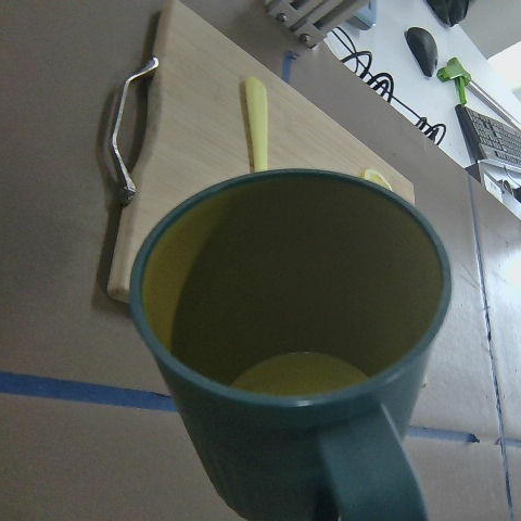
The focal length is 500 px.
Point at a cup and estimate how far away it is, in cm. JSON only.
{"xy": [270, 377], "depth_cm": 18.0}
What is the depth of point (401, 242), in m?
0.145
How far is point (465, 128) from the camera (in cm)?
115.6
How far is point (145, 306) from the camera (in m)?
0.121
